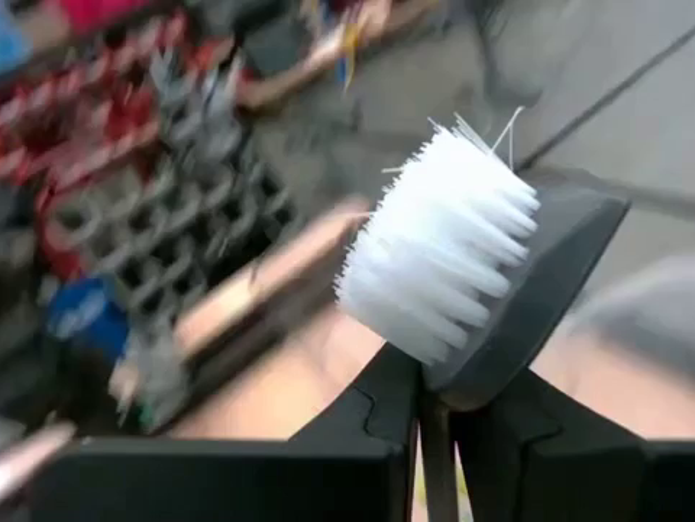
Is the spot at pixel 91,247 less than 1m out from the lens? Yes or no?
no
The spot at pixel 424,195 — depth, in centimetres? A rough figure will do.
approximately 8cm
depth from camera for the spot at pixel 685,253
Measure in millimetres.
approximately 1366mm
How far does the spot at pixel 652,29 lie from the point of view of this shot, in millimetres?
approximately 2625mm
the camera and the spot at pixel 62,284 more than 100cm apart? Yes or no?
yes
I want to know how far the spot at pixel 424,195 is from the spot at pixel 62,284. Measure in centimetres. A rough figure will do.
approximately 242cm
